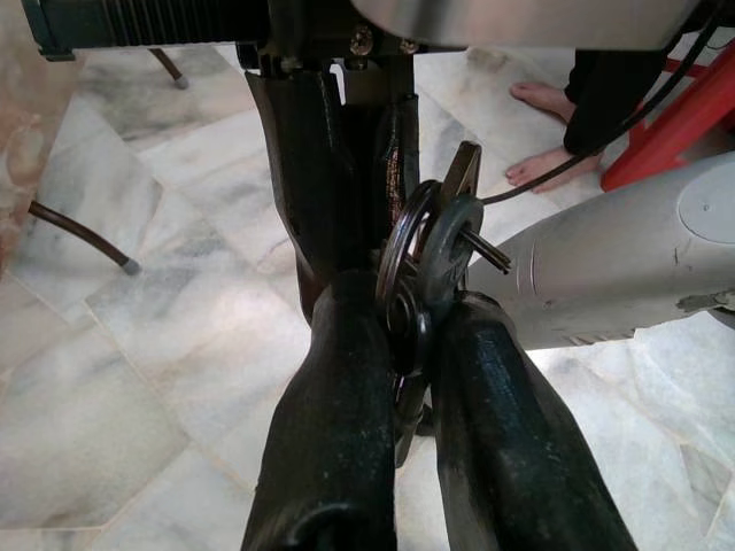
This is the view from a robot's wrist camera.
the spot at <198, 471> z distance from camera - 766 millimeters
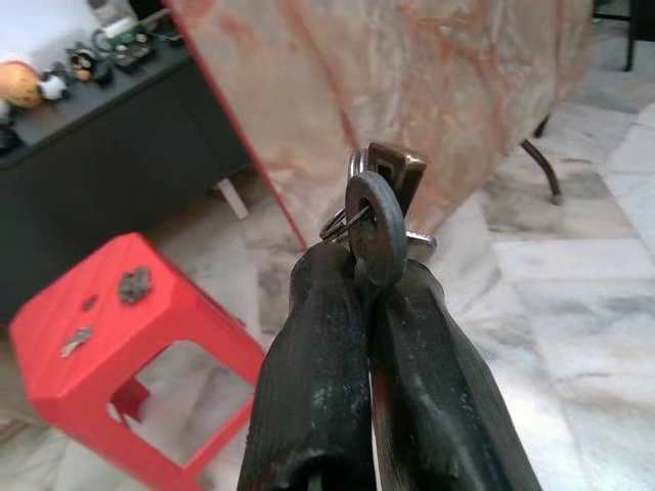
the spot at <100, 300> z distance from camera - 683 millimeters
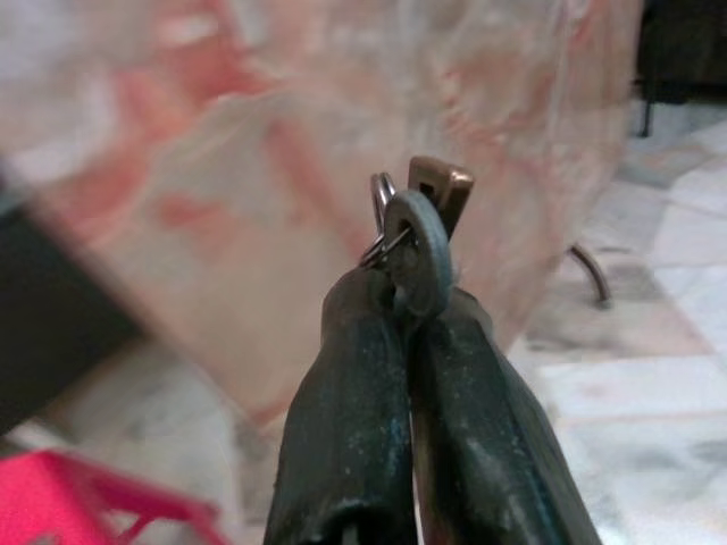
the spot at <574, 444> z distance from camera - 814 millimeters
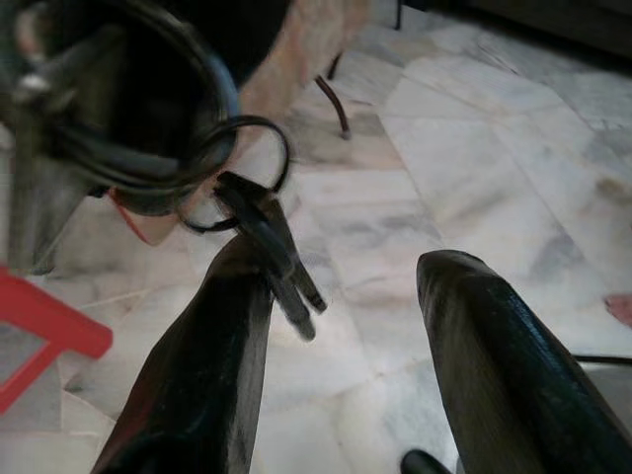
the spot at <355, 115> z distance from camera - 1243 millimeters
